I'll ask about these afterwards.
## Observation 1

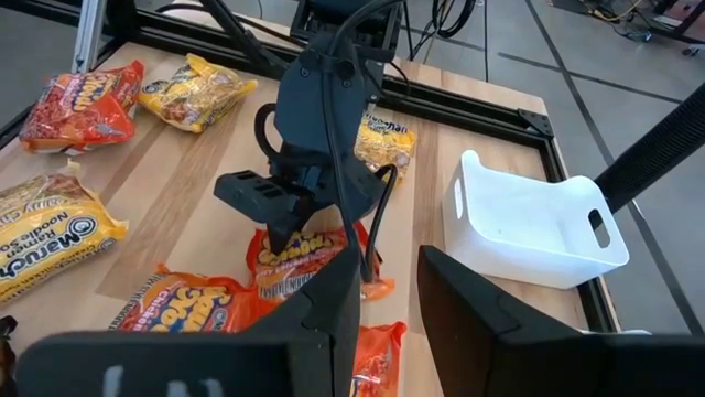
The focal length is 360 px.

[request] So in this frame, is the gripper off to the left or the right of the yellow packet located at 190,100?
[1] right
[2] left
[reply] 1
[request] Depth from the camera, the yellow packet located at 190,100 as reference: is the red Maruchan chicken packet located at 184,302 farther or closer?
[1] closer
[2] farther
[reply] 1
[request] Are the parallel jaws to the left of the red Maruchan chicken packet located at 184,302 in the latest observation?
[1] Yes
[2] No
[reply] 2
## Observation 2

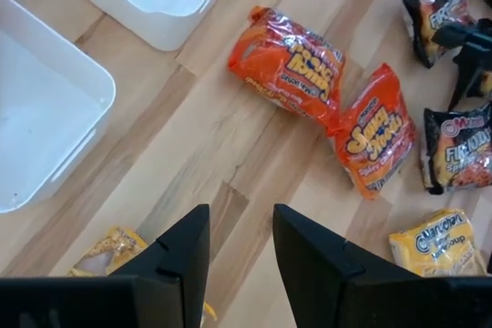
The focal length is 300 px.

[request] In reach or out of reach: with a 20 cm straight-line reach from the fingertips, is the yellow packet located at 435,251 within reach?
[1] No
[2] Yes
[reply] 1
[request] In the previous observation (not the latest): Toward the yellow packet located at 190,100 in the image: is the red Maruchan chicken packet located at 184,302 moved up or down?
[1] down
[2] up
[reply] 2
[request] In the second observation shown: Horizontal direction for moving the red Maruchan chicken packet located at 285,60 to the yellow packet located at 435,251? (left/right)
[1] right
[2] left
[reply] 1
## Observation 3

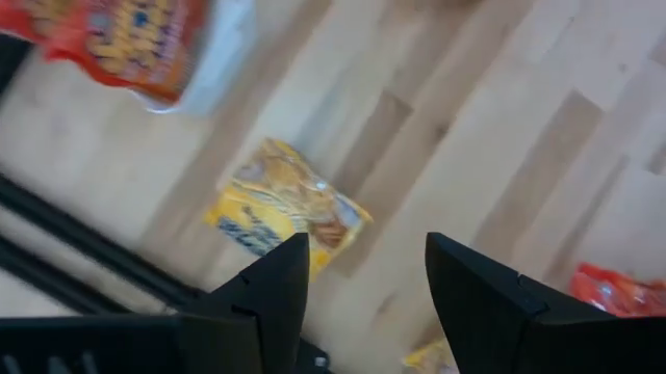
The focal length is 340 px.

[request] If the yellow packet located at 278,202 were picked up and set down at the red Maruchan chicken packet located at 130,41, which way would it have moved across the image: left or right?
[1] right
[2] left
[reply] 2
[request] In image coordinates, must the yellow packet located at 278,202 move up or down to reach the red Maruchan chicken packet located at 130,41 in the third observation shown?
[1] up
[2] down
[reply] 1
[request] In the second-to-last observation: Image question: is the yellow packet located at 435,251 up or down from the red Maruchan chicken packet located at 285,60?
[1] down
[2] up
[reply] 1
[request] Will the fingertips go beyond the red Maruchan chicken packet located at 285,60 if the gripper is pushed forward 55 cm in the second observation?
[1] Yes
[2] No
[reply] 1
